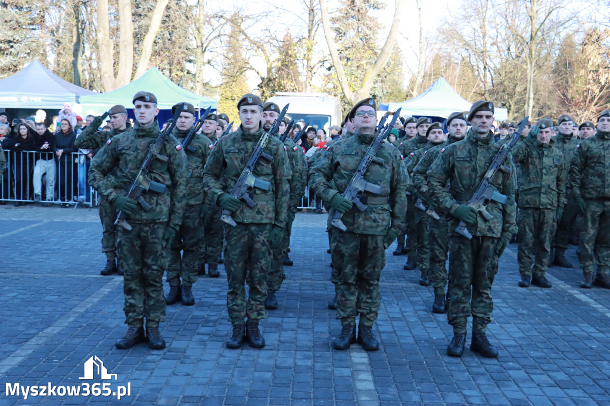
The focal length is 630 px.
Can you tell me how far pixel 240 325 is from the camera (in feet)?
19.8

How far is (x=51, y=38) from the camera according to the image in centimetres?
3788

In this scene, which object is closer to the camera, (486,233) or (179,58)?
(486,233)

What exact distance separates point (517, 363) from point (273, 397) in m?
2.34

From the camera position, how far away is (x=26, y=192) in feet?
52.1

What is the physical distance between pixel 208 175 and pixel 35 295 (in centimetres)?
311

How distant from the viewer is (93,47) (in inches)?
1480

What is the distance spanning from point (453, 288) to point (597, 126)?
15.4ft

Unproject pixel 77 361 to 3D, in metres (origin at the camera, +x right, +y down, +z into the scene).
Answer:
(-1.98, 1.37, 5.50)

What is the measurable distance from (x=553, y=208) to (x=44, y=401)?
22.9 ft

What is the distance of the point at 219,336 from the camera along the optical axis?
250 inches

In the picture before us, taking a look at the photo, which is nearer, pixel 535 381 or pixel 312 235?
pixel 535 381

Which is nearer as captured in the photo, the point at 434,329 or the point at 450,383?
the point at 450,383

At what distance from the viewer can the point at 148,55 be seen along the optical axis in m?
24.5

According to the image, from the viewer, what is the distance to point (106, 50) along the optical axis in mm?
22969

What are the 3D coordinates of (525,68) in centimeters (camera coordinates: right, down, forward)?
(1369, -837, 3931)

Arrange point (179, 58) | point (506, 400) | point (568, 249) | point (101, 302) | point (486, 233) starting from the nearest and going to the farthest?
1. point (506, 400)
2. point (486, 233)
3. point (101, 302)
4. point (568, 249)
5. point (179, 58)

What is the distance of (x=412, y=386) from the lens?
515 cm

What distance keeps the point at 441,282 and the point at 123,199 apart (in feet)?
13.1

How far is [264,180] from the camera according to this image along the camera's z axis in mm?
5957

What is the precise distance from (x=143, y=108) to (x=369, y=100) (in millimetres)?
2124

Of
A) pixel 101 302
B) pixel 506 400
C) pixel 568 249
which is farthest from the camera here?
pixel 568 249

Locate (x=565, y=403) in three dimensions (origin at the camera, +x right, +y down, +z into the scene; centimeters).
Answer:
(200, 154, 487)
